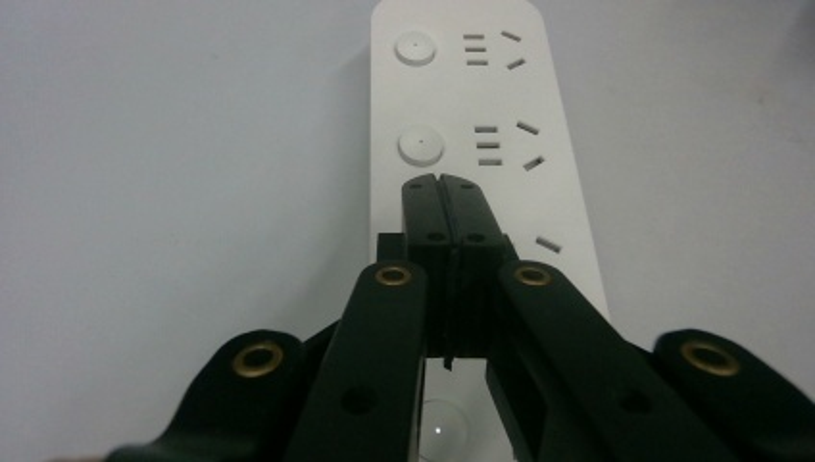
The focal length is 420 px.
### Looking at the picture, what's the actual width of the round button? [inches]
The physical width of the round button comes out to 0.6 inches.

### What's the range from the camera to the strip? [inches]
Along the camera's viewing axis, the strip is 5.9 inches out.

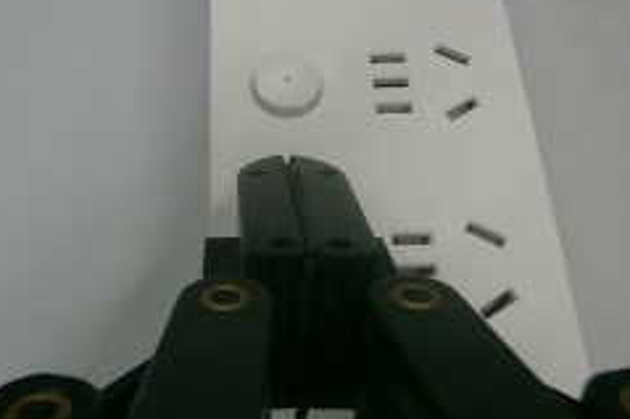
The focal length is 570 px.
### What's the range from the camera to the round button? [inches]
Along the camera's viewing axis, the round button is 4.9 inches out.

